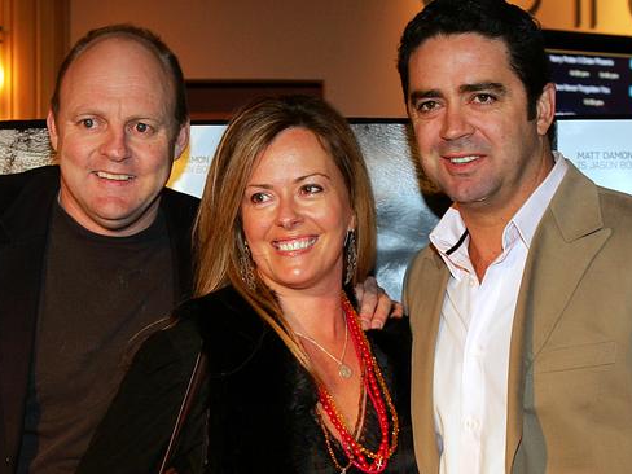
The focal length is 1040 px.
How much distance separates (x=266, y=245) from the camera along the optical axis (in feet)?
7.56

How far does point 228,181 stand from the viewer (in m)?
2.32

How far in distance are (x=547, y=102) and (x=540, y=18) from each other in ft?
13.9

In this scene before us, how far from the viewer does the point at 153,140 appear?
246cm

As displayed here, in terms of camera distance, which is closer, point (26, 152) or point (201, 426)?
point (201, 426)

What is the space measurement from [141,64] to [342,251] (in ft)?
2.20

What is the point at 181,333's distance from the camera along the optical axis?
2135 mm

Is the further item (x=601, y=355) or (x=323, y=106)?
(x=323, y=106)

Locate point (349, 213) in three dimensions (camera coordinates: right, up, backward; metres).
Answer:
(0.08, 0.06, -2.41)

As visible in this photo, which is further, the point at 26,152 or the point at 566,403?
the point at 26,152

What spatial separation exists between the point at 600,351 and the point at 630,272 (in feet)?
0.53

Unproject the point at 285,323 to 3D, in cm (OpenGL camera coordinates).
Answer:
(-7, -19, -228)

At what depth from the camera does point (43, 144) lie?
3115 mm

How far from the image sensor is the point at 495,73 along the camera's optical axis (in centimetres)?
228

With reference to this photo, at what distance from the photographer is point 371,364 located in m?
2.34

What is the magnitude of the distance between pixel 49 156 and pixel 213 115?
3.51m

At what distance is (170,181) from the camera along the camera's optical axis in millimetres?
3218

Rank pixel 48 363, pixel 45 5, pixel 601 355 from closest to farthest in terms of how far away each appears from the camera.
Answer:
1. pixel 601 355
2. pixel 48 363
3. pixel 45 5

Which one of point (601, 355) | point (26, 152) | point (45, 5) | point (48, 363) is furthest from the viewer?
point (45, 5)

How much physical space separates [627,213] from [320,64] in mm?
4492

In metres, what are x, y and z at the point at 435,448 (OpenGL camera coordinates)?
(0.26, -0.45, -2.22)

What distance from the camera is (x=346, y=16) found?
6.40 metres

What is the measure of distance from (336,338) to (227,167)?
467 millimetres
